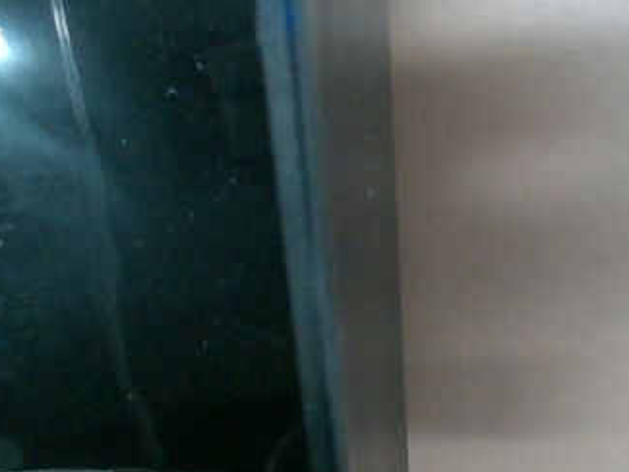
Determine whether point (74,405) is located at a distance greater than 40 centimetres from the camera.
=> no
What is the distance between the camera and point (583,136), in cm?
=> 19.4 centimetres
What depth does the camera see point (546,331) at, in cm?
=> 21.0 centimetres
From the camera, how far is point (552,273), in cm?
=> 20.6 centimetres
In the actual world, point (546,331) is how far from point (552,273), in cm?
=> 1.8 centimetres
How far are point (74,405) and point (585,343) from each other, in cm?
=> 14.3 centimetres
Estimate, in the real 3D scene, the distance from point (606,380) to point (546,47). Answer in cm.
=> 9.7 centimetres
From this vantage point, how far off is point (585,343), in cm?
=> 20.8 centimetres
